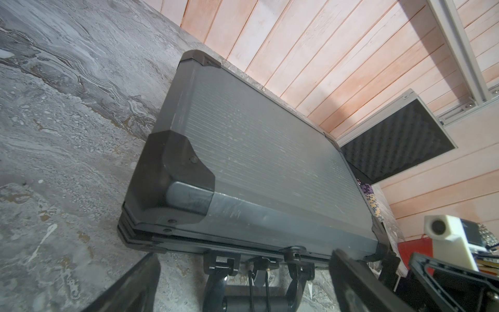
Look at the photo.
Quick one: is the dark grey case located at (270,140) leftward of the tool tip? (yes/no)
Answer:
no
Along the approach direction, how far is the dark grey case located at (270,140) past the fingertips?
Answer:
142 mm
